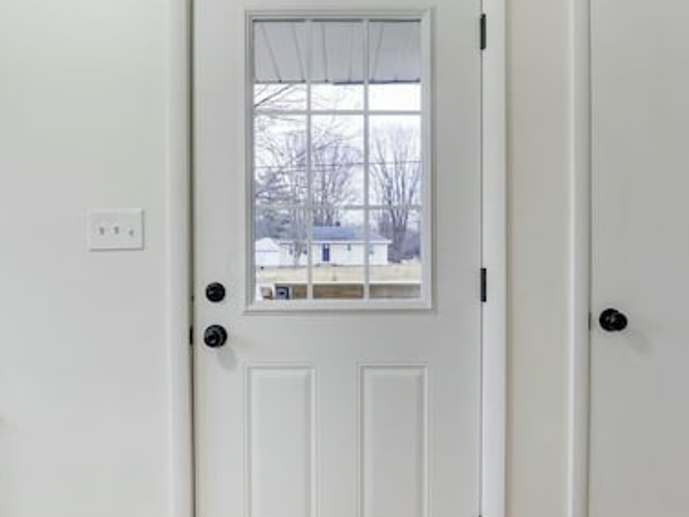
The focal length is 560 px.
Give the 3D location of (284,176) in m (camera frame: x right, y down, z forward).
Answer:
(-0.19, -0.25, 1.70)

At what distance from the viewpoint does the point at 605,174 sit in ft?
5.56

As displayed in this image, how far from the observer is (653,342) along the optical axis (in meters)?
1.71

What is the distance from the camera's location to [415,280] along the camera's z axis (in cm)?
171

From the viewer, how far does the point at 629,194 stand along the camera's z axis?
5.57 ft

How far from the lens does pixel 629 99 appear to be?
5.56ft

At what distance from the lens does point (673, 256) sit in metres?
1.71

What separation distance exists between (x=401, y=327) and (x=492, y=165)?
563mm

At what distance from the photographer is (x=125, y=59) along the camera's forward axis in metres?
1.68

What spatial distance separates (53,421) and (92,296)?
15.7 inches

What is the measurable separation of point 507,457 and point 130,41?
1.70 metres

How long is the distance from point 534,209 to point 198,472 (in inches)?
51.3

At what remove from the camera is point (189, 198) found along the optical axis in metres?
1.67

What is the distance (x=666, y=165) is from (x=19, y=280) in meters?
2.00

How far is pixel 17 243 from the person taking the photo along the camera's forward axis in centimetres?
168

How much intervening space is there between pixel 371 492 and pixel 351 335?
0.49m

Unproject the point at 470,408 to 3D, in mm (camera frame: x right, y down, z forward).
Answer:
(386, 460, 1704)

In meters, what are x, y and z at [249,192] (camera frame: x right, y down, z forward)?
(-0.29, -0.20, 1.69)
